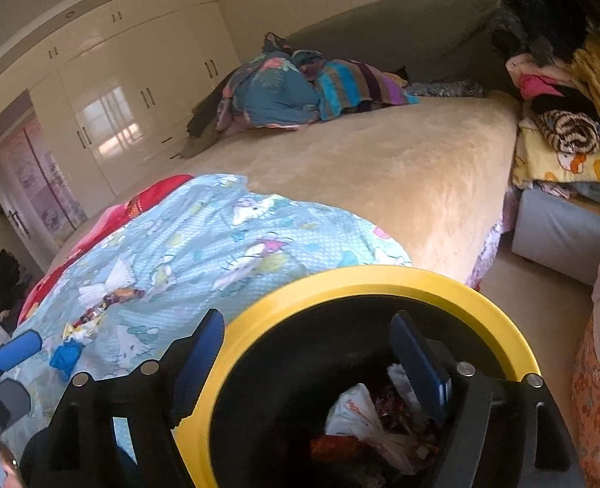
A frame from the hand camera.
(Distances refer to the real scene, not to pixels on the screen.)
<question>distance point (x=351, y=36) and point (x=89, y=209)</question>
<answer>~2.877 m</answer>
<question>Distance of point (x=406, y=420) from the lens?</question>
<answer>The depth is 0.269 m.</answer>
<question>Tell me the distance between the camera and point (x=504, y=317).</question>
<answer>About 0.147 m.</answer>
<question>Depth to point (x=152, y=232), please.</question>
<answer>Looks like 0.575 m.</answer>
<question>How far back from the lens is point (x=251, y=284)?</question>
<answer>It's roughly 0.295 m from the lens.</answer>
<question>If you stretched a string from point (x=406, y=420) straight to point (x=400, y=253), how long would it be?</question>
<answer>0.230 m or so.</answer>
